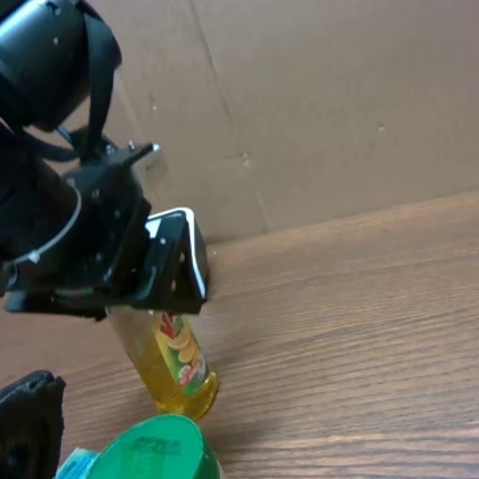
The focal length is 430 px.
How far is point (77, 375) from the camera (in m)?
0.46
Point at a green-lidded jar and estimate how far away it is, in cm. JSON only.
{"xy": [161, 450], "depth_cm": 22.7}
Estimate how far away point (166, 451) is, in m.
0.23
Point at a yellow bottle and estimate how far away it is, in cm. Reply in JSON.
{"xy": [155, 331], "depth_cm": 31.9}
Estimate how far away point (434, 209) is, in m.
0.58
